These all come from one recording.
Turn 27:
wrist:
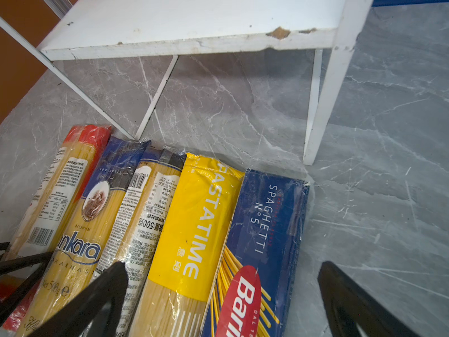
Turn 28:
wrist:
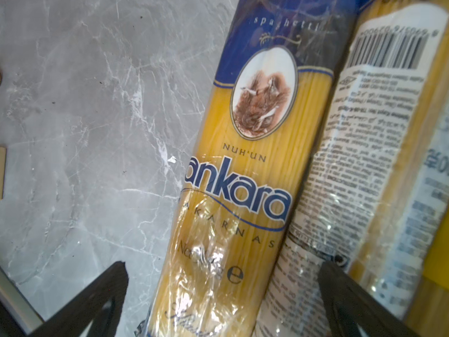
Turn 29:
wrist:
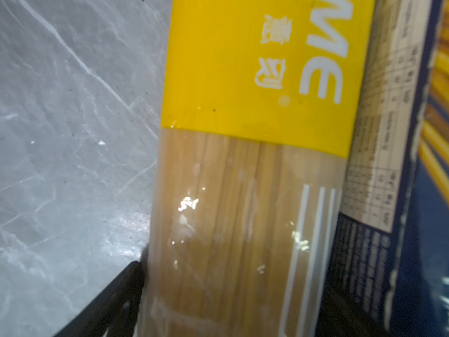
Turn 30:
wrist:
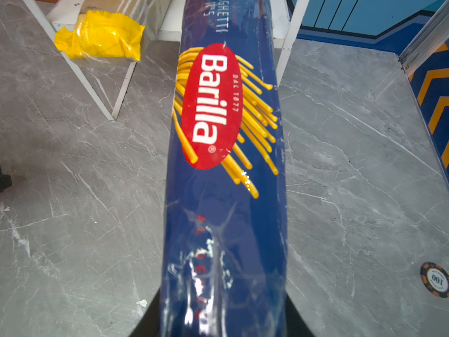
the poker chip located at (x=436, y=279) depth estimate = 27 centimeters
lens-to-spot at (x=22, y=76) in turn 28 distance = 24 centimeters
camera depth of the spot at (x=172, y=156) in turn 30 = 9 centimeters
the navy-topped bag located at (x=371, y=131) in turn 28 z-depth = 9 centimeters
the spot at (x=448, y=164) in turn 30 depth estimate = 40 centimeters
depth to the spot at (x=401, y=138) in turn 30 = 37 centimeters
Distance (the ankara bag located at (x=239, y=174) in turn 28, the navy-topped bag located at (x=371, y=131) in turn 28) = 7 centimeters
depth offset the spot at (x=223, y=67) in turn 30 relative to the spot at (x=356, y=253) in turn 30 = -18 centimeters
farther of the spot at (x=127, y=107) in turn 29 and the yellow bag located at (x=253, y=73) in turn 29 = the spot at (x=127, y=107) in turn 29
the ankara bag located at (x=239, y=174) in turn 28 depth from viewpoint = 12 centimeters
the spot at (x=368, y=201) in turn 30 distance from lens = 31 centimeters
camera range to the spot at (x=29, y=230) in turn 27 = 28 centimeters
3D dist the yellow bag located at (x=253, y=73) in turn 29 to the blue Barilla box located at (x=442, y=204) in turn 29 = 7 centimeters
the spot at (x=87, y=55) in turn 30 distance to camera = 17 centimeters
